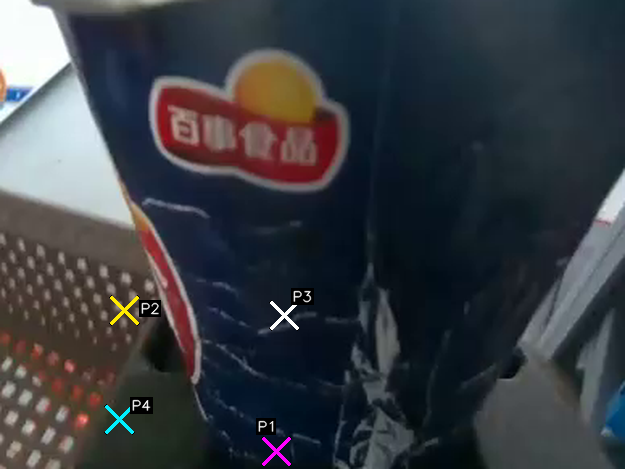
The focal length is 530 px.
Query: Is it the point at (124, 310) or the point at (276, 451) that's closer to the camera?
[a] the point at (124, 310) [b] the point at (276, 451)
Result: [b]
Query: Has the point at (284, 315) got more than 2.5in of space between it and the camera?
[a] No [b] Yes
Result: [a]
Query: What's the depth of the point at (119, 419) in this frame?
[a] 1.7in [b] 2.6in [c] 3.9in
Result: [b]
